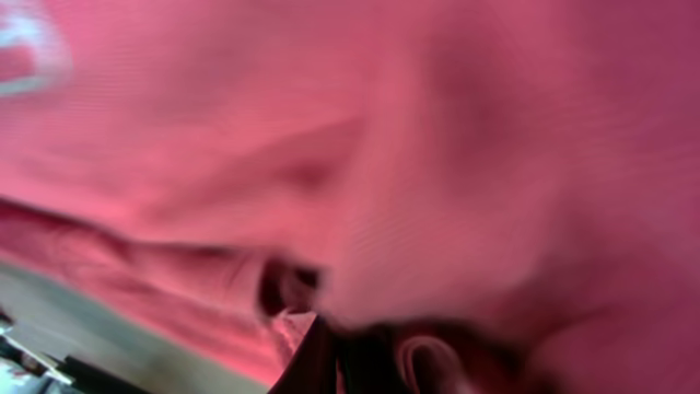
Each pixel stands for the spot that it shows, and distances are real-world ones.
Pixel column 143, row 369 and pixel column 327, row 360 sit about 35.2 centimetres from each other.
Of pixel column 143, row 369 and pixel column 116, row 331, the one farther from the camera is pixel column 143, row 369.
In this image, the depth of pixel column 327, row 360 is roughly 6.6 centimetres.
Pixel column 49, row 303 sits 30.2 centimetres from the camera.
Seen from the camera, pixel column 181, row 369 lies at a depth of 27.8 centimetres.
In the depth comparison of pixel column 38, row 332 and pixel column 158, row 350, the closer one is pixel column 158, row 350.
